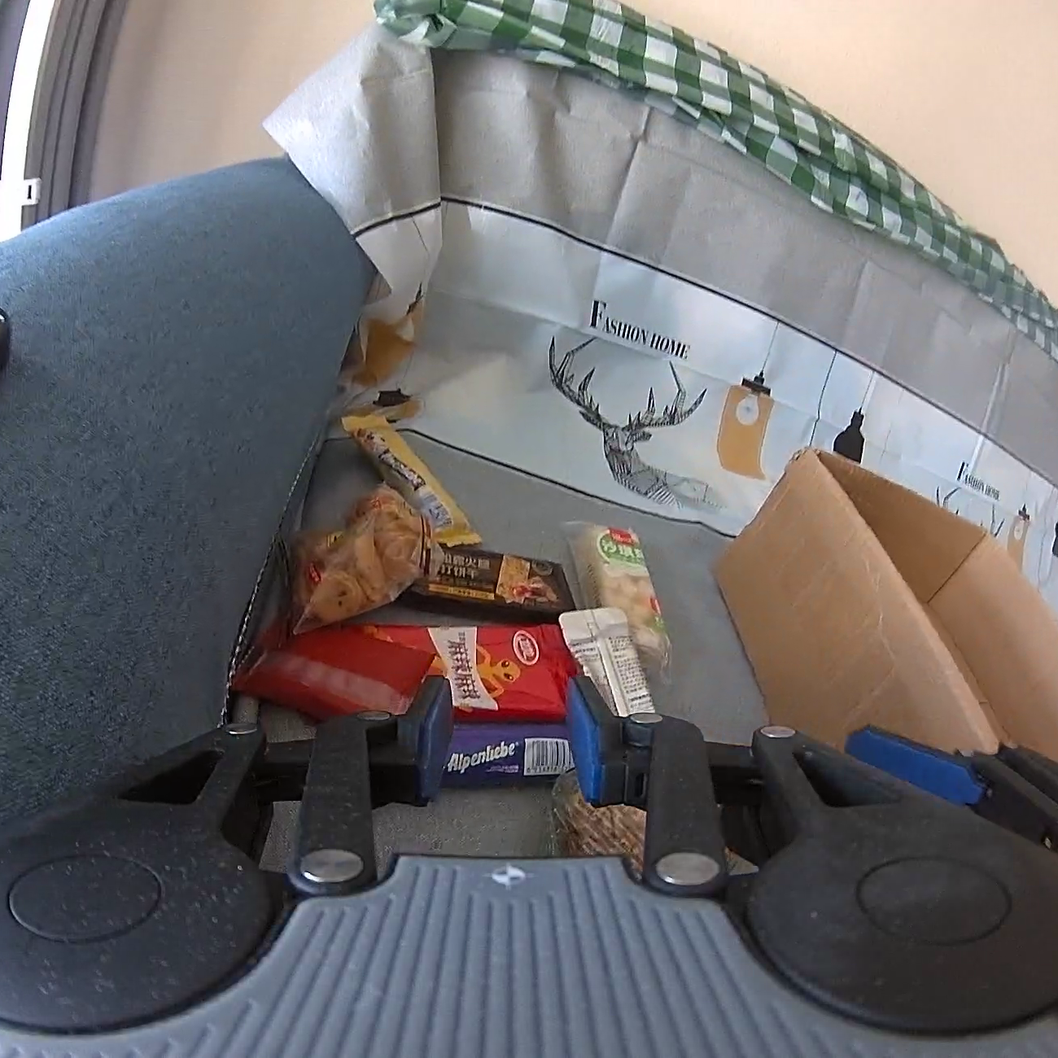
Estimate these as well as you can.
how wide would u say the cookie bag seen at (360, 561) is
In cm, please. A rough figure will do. About 4 centimeters.
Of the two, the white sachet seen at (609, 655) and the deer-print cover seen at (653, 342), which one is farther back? The deer-print cover.
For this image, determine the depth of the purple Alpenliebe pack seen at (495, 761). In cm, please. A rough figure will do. About 25 centimeters.
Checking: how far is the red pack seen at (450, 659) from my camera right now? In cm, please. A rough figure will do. About 30 centimeters.
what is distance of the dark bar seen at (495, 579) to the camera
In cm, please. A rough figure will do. About 35 centimeters.
